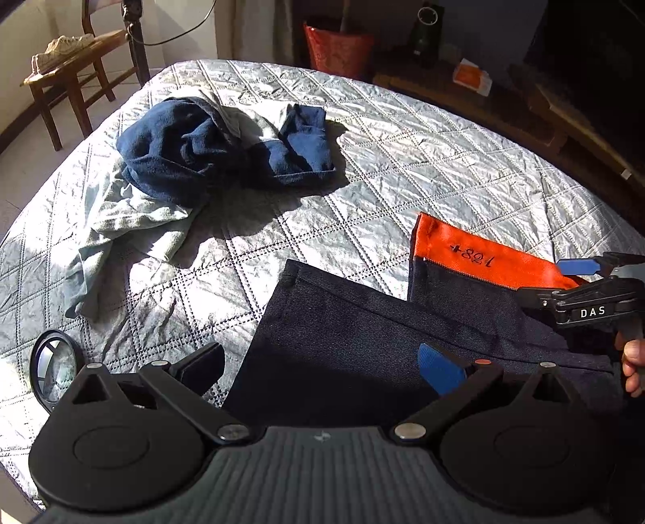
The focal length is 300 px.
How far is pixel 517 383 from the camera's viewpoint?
80 millimetres

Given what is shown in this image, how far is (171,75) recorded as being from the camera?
1.334 feet

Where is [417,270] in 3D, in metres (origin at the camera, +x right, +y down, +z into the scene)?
(0.081, -0.001, 0.242)

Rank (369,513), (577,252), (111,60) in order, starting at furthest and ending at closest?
(111,60)
(577,252)
(369,513)

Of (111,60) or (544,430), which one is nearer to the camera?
(544,430)

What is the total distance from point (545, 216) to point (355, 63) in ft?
2.410

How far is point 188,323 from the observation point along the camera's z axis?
209 mm

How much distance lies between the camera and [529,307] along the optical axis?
0.227 meters

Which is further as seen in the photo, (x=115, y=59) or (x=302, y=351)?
(x=115, y=59)

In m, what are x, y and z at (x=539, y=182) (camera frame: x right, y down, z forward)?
(0.321, -0.131, 0.339)

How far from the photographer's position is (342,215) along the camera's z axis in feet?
0.897

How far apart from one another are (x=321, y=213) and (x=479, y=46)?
39.34 inches

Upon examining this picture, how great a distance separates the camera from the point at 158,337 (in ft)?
0.652

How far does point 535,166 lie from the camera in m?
0.357

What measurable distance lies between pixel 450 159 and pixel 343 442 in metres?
0.368

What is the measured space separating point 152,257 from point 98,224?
61 millimetres

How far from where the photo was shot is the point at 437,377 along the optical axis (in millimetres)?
113

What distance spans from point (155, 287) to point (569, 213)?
52.9 cm

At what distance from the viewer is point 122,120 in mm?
332

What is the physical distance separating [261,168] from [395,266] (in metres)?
0.153

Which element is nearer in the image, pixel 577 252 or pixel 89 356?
pixel 89 356

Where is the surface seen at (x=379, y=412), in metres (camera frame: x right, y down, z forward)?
(0.040, 0.097, 0.187)

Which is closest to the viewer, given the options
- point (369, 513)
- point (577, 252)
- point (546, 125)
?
point (369, 513)
